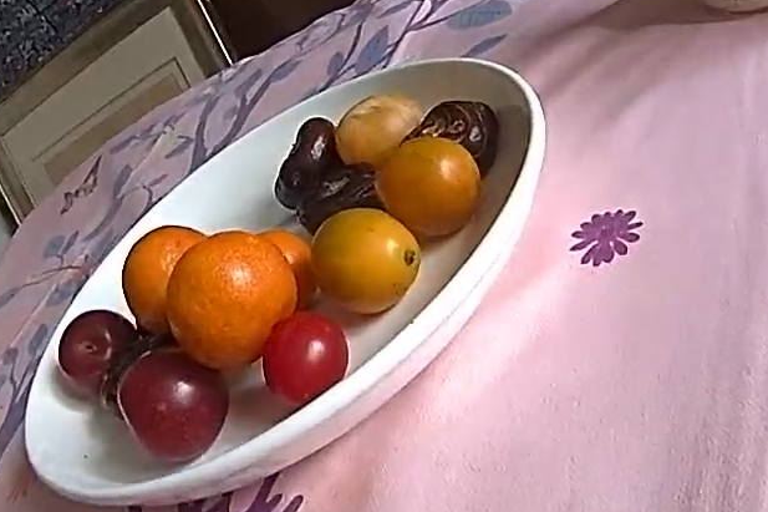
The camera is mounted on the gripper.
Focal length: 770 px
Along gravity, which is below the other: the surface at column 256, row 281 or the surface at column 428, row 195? The surface at column 428, row 195.
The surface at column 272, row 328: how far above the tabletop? About 3.7 centimeters.
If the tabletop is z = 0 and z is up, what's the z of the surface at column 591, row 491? About 0.0 centimeters.
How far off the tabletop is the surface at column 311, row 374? About 2.4 centimeters.
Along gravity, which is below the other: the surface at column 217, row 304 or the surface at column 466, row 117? The surface at column 466, row 117.
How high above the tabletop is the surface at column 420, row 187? About 3.3 centimeters.
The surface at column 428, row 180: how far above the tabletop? About 3.3 centimeters.
